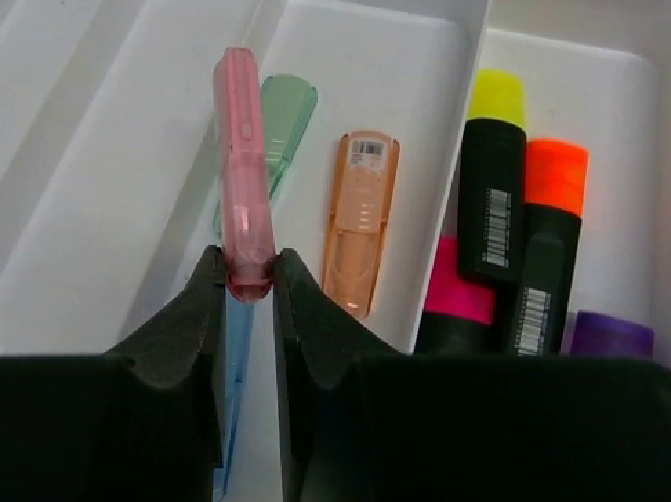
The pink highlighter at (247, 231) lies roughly 1.3cm from the fingertips.
